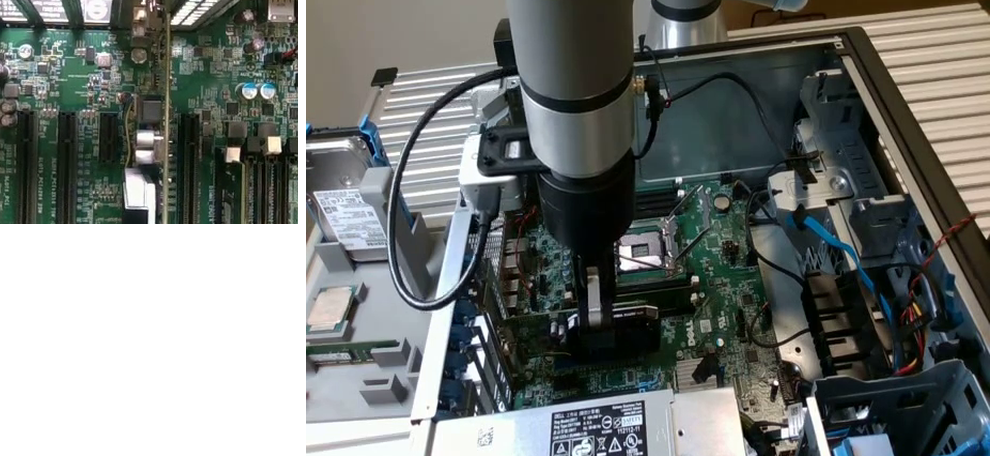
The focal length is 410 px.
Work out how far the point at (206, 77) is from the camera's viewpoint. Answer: The depth is 215mm.
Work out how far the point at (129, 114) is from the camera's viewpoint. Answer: The depth is 206mm.
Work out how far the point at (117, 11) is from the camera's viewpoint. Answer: The depth is 175mm.
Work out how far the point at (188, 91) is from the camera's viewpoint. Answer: The depth is 214mm.
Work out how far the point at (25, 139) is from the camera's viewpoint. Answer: The depth is 200mm.
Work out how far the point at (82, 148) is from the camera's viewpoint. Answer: The depth is 207mm.
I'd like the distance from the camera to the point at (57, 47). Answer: Somewhere near 205mm.
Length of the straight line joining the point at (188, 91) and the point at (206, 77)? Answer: They're about 12mm apart.
